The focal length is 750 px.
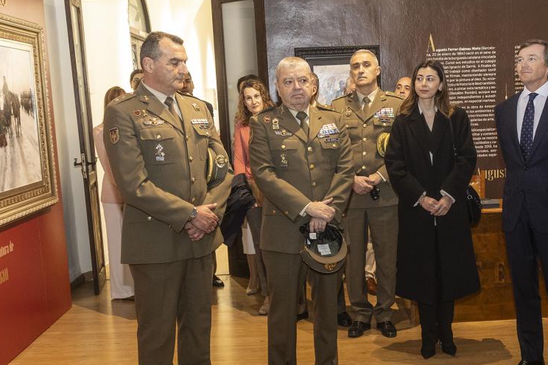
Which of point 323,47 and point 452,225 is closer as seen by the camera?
point 452,225

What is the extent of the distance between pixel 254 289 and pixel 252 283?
0.05 meters

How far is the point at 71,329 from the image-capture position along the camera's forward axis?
579 centimetres

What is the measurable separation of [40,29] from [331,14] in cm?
266

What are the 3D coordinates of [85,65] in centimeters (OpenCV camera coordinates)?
(-171, -106, 712)

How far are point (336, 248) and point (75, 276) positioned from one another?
4103 millimetres

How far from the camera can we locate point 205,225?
356 cm

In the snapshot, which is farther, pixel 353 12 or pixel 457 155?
pixel 353 12

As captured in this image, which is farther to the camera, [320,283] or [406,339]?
[406,339]

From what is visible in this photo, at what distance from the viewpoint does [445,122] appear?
176 inches

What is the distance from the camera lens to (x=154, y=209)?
3487 millimetres

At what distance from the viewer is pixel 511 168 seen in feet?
13.6

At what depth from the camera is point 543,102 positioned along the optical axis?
3976mm

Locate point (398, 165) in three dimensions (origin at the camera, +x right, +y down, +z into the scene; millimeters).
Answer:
(771, -104, 4560)

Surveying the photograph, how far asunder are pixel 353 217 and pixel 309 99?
1425 millimetres

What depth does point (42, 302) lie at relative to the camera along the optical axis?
575 cm

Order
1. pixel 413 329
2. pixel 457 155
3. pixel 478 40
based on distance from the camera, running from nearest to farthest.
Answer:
pixel 457 155 < pixel 413 329 < pixel 478 40

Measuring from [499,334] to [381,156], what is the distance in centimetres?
148

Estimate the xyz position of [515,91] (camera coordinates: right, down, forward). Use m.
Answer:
(2.37, -0.90, 7.19)

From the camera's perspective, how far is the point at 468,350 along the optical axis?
4699 millimetres

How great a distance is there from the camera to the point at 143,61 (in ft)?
12.0

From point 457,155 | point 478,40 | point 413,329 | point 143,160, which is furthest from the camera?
point 478,40

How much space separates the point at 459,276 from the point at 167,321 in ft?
6.17
